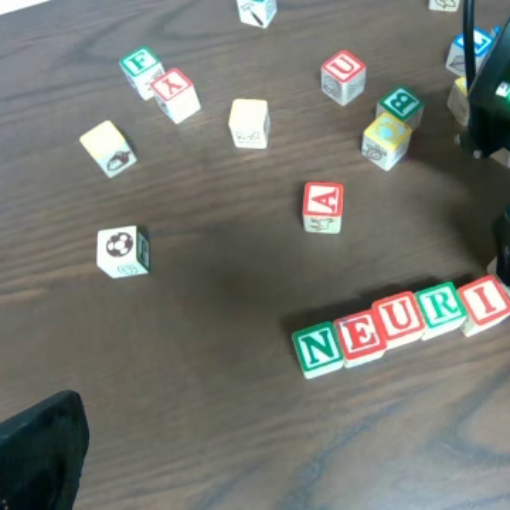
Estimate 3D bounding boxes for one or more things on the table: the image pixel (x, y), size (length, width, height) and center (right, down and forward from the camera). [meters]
green letter block: [441, 306]; [0.031, 0.030, 0.030]; [0.131, 0.043, 0.323] m
white soccer ball block: [122, 251]; [0.034, 0.033, 0.032]; [-0.101, 0.001, 0.376] m
white soccer ball block: [322, 211]; [0.030, 0.028, 0.032]; [0.054, -0.035, 0.367] m
white soccer ball block: [387, 139]; [0.033, 0.031, 0.032]; [0.111, -0.092, 0.383] m
white soccer ball block: [105, 143]; [0.032, 0.031, 0.032]; [-0.126, -0.091, 0.419] m
white soccer ball block: [248, 121]; [0.032, 0.028, 0.032]; [-0.003, -0.113, 0.410] m
white soccer ball block: [343, 75]; [0.033, 0.033, 0.031]; [0.081, -0.160, 0.417] m
white soccer ball block: [176, 95]; [0.034, 0.030, 0.031]; [-0.073, -0.143, 0.434] m
white soccer ball block: [140, 68]; [0.033, 0.033, 0.032]; [-0.103, -0.169, 0.450] m

